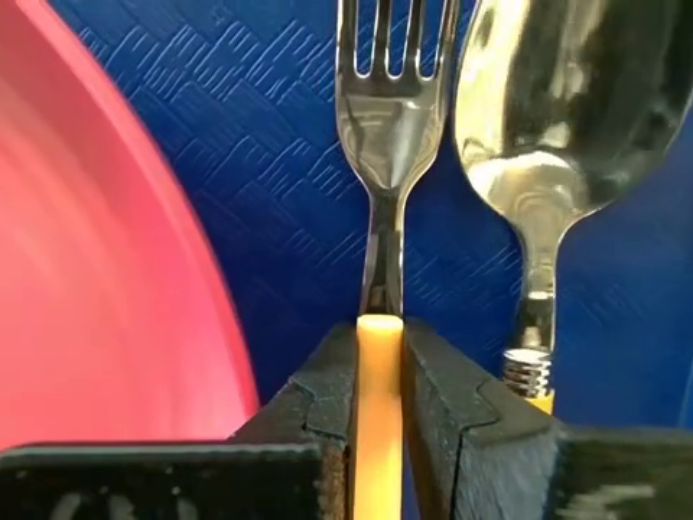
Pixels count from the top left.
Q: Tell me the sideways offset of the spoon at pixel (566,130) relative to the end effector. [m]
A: right by 0.036
